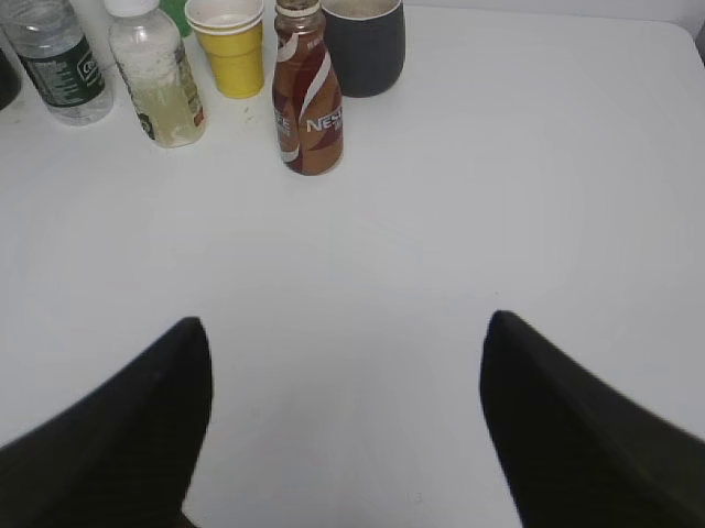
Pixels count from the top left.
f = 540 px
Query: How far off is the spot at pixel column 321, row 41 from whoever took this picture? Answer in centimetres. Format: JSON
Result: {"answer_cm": 37.6}
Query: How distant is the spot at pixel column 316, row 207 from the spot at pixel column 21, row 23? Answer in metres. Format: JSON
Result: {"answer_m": 0.273}
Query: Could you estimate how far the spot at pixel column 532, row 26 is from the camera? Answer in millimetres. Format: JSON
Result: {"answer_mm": 591}
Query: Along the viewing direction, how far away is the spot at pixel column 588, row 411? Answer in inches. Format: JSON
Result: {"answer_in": 3.1}
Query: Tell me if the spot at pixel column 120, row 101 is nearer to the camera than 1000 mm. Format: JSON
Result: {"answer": true}
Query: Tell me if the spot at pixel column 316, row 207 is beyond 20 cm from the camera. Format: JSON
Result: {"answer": true}
